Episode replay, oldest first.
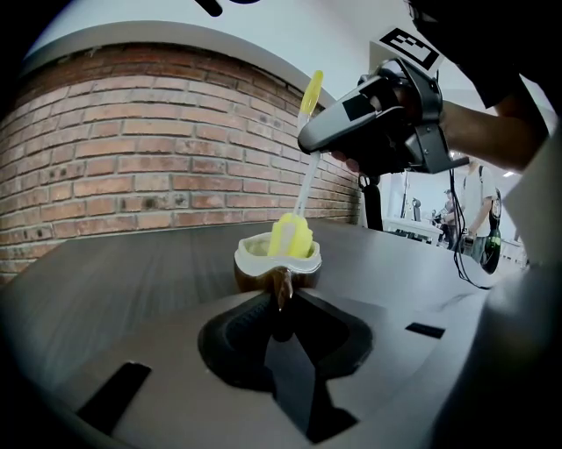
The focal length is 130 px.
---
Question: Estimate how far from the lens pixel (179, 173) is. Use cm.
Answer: 33.7 cm

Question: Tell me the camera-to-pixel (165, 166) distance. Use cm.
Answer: 30.5 cm

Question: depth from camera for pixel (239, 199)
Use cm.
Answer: 48.4 cm

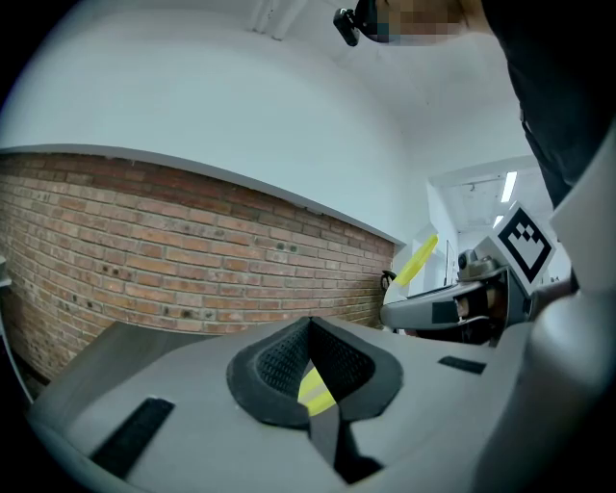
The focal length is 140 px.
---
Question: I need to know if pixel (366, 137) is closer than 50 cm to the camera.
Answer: no

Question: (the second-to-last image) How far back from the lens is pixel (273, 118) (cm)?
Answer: 48.9 cm

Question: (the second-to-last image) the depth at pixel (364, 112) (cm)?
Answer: 7.9 cm

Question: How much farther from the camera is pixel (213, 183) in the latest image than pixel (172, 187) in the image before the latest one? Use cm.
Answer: 20.3 cm

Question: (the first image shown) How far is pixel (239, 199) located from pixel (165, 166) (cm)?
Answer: 27.5 cm

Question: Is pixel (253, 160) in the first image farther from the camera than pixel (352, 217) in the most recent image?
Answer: no

